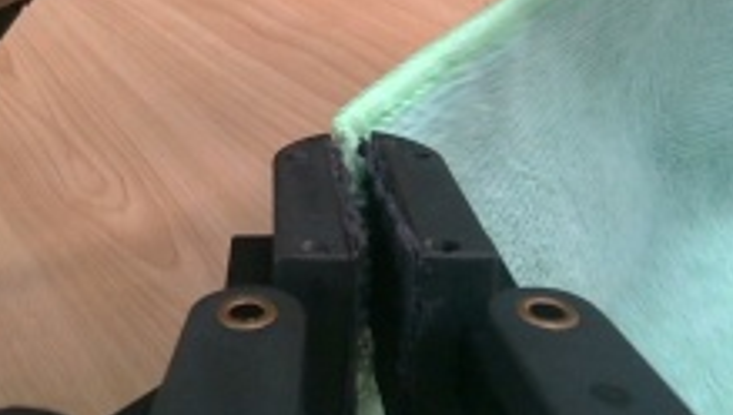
For this image, determine the depth of the spot at [500, 286]. No need to be exact. Write numbers in words. three inches
So which is further, the spot at [286, 35] or the spot at [604, 366]? the spot at [286, 35]
How far away does the spot at [373, 78] sit from the point where this was shot? No need to be exact. Write numbers in words. thirteen inches
Tell me the distance between the spot at [373, 78] and the spot at [436, 286]. No need to be exact. Write numbers in words. ten inches
please estimate depth for the spot at [339, 242]
No need to be exact. Write numbers in words. three inches
Using depth, how far is the spot at [604, 366] from the spot at [165, 142]? No need to be exact. Write numbers in words. ten inches
Where along the depth axis is the spot at [165, 142], counting from the camera? No need to be exact. Write numbers in words. twelve inches
Please tell me the depth of the spot at [436, 286] as seen from the camera. No need to be exact. Write numbers in words. three inches
